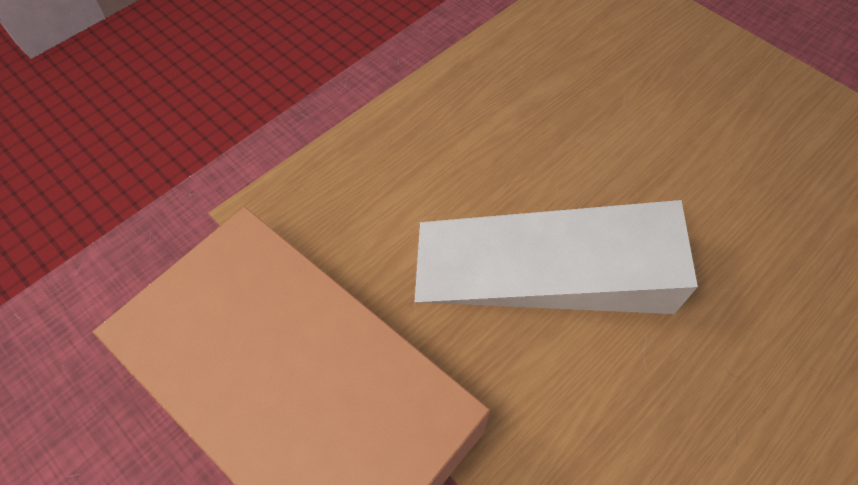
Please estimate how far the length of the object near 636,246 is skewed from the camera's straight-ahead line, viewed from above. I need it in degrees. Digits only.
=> 86
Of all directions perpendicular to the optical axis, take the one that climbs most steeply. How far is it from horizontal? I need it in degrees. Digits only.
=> 30
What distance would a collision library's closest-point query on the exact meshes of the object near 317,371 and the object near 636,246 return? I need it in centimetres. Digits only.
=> 4
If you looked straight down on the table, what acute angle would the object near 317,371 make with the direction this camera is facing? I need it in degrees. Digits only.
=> 48
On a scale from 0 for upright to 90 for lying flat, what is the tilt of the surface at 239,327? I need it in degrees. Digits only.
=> 90
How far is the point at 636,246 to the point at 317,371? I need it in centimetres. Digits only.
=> 21
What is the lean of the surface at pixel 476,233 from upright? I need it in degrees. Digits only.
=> 77
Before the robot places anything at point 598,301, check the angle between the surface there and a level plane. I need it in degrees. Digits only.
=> 90
